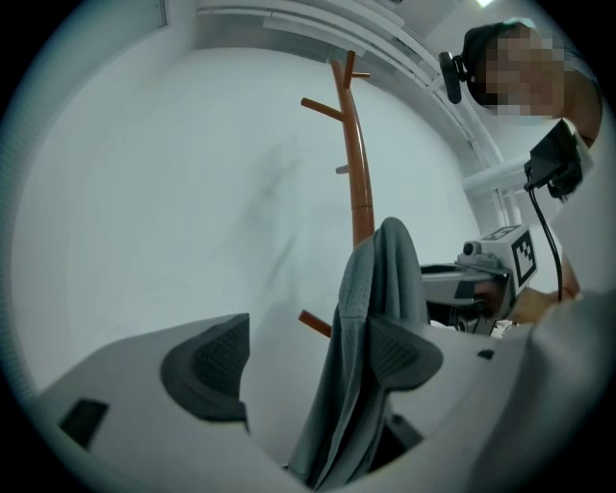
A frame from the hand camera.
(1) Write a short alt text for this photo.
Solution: A fisheye view from a gripper shows grey fabric by a wooden stand with pegs, with a person at the right holding another device.
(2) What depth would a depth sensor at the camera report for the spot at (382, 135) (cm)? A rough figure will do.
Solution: 60 cm
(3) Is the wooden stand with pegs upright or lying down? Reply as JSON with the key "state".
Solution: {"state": "upright"}
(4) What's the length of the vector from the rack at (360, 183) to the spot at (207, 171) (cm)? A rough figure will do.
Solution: 41 cm
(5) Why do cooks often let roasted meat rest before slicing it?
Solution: Resting helps the meat keep more of its juices when it is cut.
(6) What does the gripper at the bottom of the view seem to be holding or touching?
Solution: Grey fabric, at its right jaw
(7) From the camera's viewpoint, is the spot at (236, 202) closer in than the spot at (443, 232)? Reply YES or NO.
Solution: YES
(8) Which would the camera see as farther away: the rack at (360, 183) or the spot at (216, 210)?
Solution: The spot at (216, 210)
